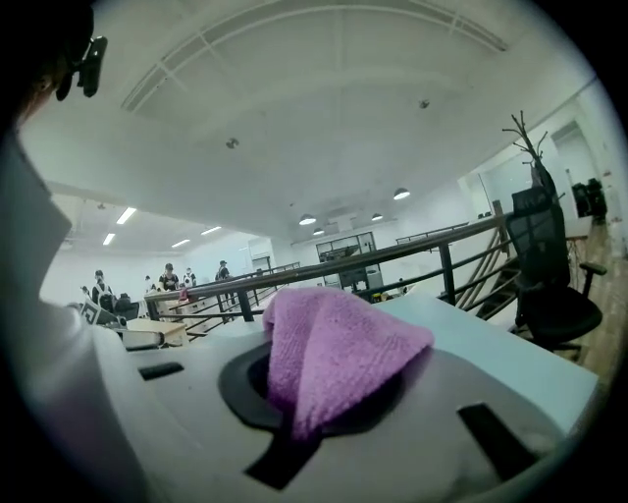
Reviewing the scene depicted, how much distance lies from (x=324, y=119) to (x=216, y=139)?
2.16m

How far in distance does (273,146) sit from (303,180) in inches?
56.97

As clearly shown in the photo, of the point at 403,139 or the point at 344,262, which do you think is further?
the point at 403,139

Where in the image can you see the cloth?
(329, 349)

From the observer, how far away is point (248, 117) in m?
2.00

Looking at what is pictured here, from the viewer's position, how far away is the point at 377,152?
3.42 m

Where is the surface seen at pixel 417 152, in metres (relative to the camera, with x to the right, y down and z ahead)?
(3.002, -2.782, 3.335)

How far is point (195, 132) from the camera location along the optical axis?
6.043ft

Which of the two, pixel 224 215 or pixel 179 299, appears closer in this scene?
pixel 179 299

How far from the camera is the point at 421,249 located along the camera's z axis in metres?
0.83

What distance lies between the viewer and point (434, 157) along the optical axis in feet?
10.69

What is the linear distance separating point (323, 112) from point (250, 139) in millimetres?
1526

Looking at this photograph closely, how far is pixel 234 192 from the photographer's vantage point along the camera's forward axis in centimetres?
320.0

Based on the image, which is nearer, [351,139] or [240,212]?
[351,139]

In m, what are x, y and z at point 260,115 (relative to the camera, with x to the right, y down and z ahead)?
(-0.960, -2.391, 2.040)

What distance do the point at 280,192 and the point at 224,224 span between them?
2085mm

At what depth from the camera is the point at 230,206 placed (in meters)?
3.12

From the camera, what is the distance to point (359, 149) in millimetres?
3301
